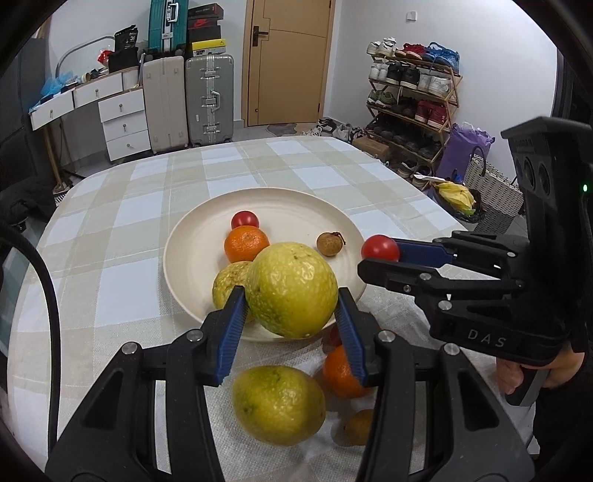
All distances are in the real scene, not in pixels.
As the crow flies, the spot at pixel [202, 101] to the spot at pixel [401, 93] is 1.621 meters.
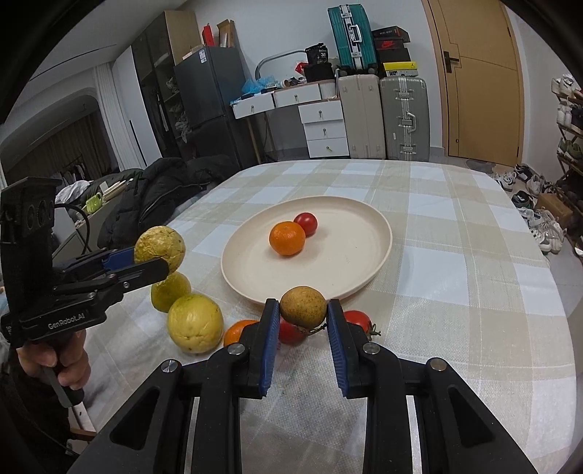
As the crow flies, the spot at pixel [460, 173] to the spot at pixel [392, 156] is 1.596 meters.
